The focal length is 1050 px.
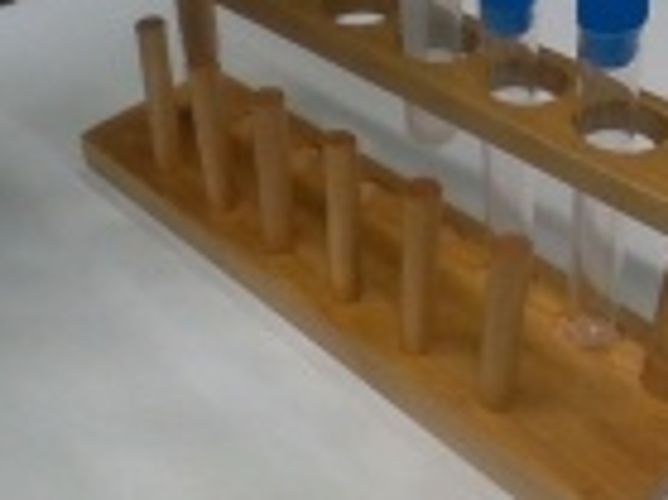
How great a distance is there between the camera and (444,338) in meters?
0.310

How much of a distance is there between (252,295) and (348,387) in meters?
0.051

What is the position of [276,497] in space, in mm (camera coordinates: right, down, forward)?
(-16, 68, 286)

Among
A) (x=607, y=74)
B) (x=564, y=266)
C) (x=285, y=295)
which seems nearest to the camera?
(x=607, y=74)

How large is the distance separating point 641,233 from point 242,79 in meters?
0.177

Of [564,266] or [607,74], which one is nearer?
[607,74]

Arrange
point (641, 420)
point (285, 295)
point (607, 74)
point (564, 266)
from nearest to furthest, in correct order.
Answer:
point (607, 74) < point (641, 420) < point (285, 295) < point (564, 266)

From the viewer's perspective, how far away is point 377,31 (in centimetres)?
30.7

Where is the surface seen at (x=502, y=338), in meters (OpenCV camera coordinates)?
(0.041, 0.023, 0.270)

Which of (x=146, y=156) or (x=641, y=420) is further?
(x=146, y=156)

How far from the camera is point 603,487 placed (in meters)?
0.269

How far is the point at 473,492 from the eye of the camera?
28.8 centimetres

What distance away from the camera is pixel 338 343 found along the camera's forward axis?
1.048 feet

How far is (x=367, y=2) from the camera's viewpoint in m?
0.324

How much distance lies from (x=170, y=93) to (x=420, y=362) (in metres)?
0.128

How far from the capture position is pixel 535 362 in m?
0.302

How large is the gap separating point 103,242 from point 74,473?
0.341 ft

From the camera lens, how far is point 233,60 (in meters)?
0.461

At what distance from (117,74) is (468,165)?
16.3cm

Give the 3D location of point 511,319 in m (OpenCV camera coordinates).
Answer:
(0.043, 0.018, 0.266)

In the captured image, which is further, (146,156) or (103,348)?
(146,156)

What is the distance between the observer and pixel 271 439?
0.989 feet

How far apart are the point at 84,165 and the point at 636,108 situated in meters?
0.221
